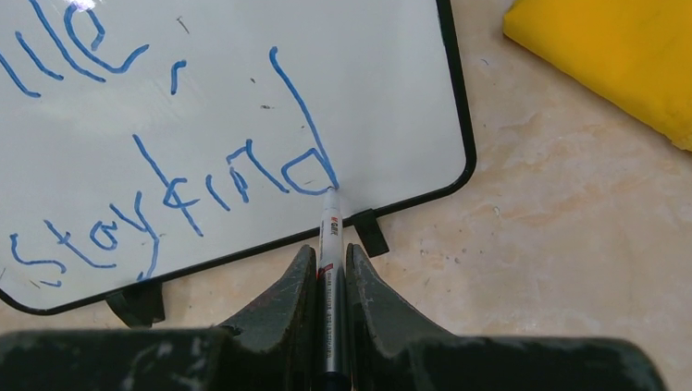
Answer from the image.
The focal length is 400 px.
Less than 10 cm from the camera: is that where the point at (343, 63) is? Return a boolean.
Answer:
false
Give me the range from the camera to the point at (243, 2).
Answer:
16.4 cm
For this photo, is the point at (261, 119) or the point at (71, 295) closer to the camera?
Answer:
the point at (261, 119)
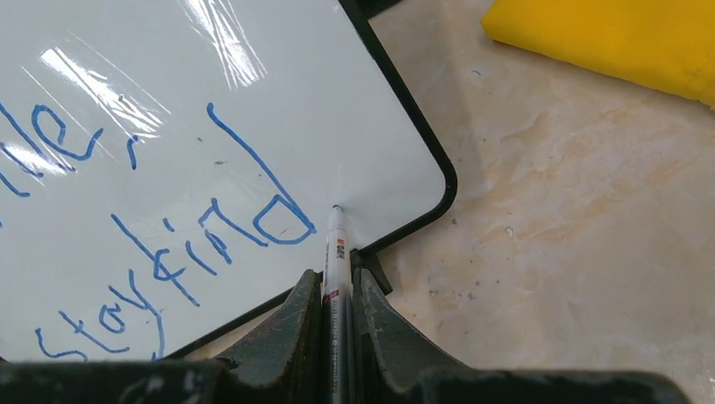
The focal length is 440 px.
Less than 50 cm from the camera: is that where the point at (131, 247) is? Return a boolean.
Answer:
true
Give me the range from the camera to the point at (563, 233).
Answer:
22.1 cm
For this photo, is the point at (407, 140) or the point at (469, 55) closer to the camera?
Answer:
the point at (407, 140)
